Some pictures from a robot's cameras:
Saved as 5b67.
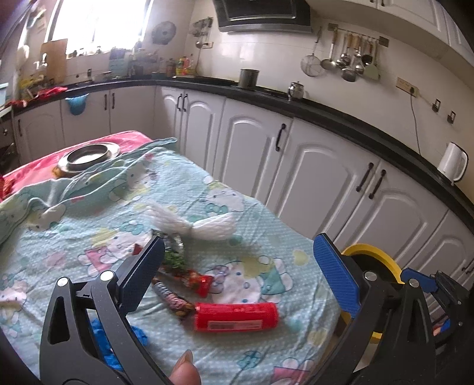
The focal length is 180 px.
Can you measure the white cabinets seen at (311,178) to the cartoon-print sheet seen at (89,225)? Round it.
76 centimeters.
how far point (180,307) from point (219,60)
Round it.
187 centimeters.
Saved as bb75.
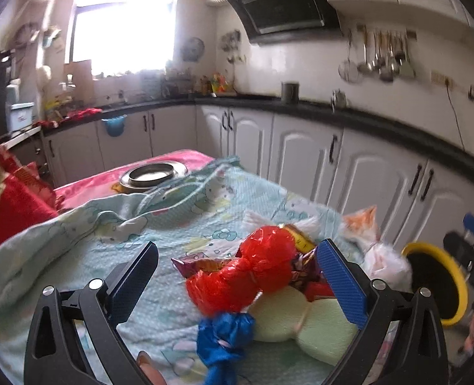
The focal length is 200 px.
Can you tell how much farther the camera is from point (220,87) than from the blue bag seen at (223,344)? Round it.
158 centimeters.
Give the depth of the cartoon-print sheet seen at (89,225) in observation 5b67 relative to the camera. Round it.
22 centimeters.
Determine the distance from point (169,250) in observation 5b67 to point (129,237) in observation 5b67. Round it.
9 centimeters.
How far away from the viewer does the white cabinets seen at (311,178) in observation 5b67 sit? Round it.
73 centimeters.
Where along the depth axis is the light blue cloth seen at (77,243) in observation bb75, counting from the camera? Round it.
26 centimeters.
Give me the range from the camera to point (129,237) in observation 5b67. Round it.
23 centimeters.
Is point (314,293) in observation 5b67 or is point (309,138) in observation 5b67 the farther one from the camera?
Point (309,138) in observation 5b67.
